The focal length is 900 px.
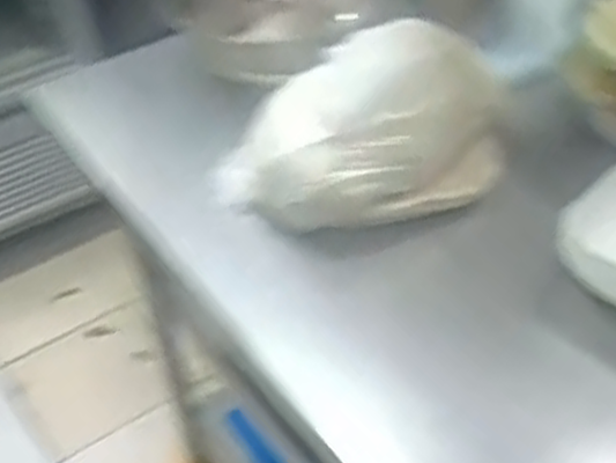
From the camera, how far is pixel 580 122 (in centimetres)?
95.9

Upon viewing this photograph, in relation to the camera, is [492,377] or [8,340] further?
[8,340]

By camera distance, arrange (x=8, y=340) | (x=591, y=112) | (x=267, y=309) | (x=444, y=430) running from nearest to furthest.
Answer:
1. (x=444, y=430)
2. (x=267, y=309)
3. (x=591, y=112)
4. (x=8, y=340)

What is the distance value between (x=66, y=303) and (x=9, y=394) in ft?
0.75

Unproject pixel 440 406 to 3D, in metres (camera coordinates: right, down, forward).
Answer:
(0.116, 0.153, 0.786)

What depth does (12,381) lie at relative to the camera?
1.90 meters

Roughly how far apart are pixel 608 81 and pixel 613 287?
0.803ft

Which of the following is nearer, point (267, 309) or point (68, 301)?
point (267, 309)

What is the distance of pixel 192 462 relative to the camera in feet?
5.40

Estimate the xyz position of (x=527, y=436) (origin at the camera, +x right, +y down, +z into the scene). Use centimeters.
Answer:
(18.8, 17.5, 76.5)

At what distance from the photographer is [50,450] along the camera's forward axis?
1722mm

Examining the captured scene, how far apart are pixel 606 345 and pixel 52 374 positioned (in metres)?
1.36

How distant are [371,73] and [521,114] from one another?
16.6 cm

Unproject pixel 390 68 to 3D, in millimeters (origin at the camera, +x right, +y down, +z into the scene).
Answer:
(86, -170, 949)

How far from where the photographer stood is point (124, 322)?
1.89 m

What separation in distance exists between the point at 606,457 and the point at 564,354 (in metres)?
0.10

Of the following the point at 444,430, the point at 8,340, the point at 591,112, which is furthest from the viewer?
the point at 8,340

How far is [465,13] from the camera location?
1.09 m

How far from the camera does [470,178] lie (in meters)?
0.94

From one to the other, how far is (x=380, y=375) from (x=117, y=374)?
1.08 m

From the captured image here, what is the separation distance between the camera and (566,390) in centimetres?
77.1

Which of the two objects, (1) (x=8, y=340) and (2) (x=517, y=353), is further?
(1) (x=8, y=340)

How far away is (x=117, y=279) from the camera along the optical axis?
1.97 meters
